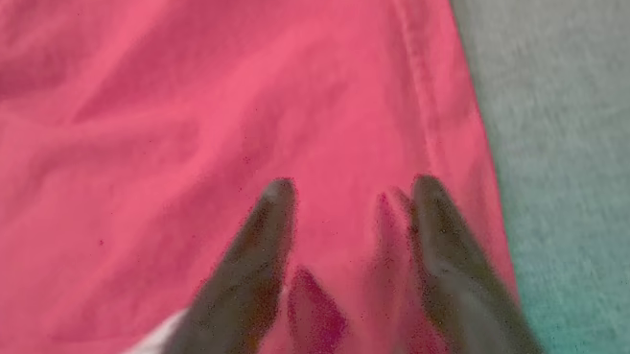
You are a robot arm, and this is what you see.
[request] How far is point [215, 8] from where the picture was taken? No need to be exact.
[reply] 168 millimetres
[request] How far is point [356, 82] from where the picture was taken? No need to be exact.
[reply] 144 millimetres
[request] How far is point [433, 198] from where the picture was taken? No need to be exact.
[reply] 95 millimetres
[request] How far is point [539, 257] from where the picture was taken? No need to be exact.
[reply] 119 millimetres
[request] How far is point [6, 128] from where the picture was taken? No need to be exact.
[reply] 192 millimetres
[request] How far is point [580, 149] from where the picture was taken? No need to be exact.
[reply] 121 millimetres
[request] distance camera point [560, 252]
No need to be exact.
[reply] 118 millimetres
[request] Estimate how far point [433, 198] lies from point [539, 257] in the physical scene. No need to be exact.
[reply] 45 millimetres
